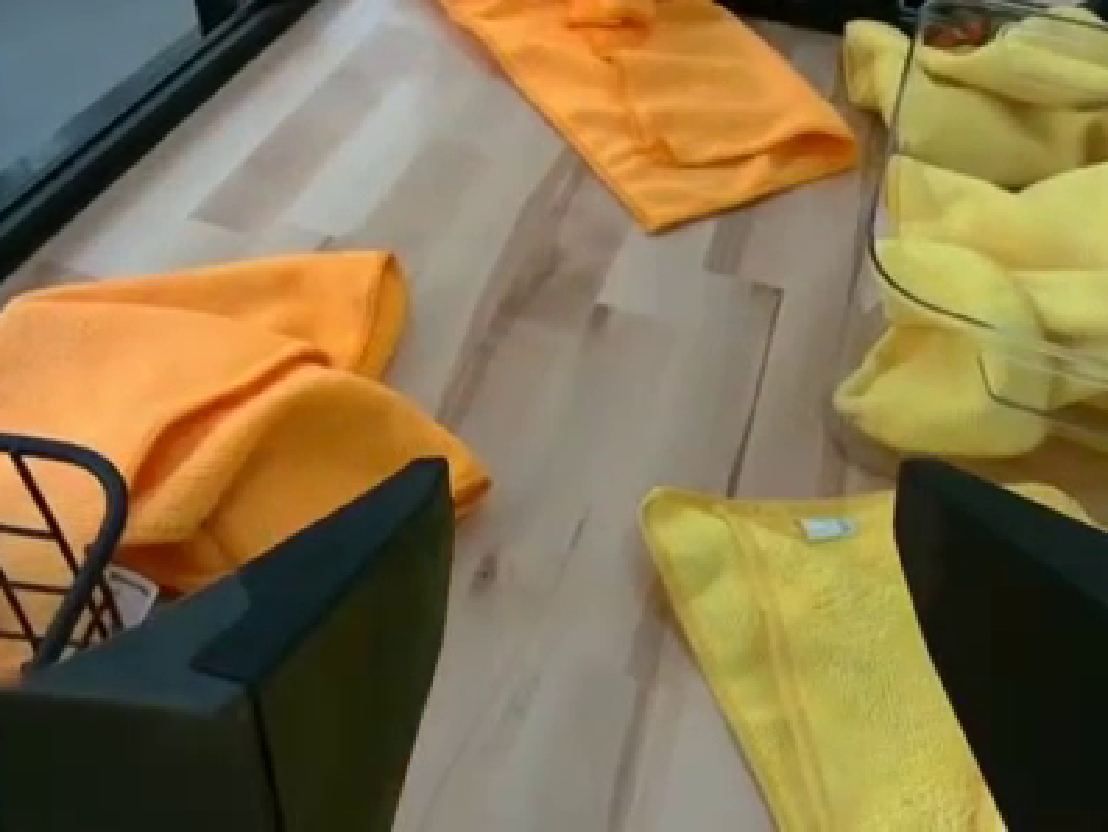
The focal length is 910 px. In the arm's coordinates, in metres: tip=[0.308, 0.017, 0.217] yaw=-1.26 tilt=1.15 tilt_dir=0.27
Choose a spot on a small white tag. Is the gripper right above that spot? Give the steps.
Small white tag: pixel (821, 529)
Going straight down, the gripper lands: below the image
Gap right in the image ≈ 0.096 m
Gap up in the image ≈ 0.134 m
Image right, in the arm's axes = (cos(yaw), sin(yaw)) = (cos(-1.26), sin(-1.26)) = (0.306, -0.952)
Image up, in the arm's axes = (-sin(yaw), cos(yaw)) = (0.952, 0.306)
Move = gap right × image right + gap up × image up = 0.096 × (0.306, -0.952) + 0.134 × (0.952, 0.306) = (0.157, -0.050) m
New position = tip + move = (0.308, 0.017) + (0.157, -0.050) = (0.465, -0.033) m
Distance to move = √(0.157² + (-0.050)²) = 0.165 m
Lined up (within 0.02 m)? 0.165 ≥ 0.02, so no
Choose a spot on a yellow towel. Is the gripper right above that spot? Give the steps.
Yellow towel: pixel (785, 576)
Going straight down, the gripper lands: below the image
Gap right in the image ≈ 0.073 m
Gap up in the image ≈ 0.104 m
Image right, in the arm's axes = (cos(yaw), sin(yaw)) = (cos(-1.26), sin(-1.26)) = (0.306, -0.952)
Image up, in the arm's axes = (-sin(yaw), cos(yaw)) = (0.952, 0.306)
Move = gap right × image right + gap up × image up = 0.073 × (0.306, -0.952) + 0.104 × (0.952, 0.306) = (0.121, -0.038) m
New position = tip + move = (0.308, 0.017) + (0.121, -0.038) = (0.429, -0.021) m
Distance to move = √(0.121² + (-0.038)²) = 0.127 m
Lined up (within 0.02 m)? 0.127 ≥ 0.02, so no
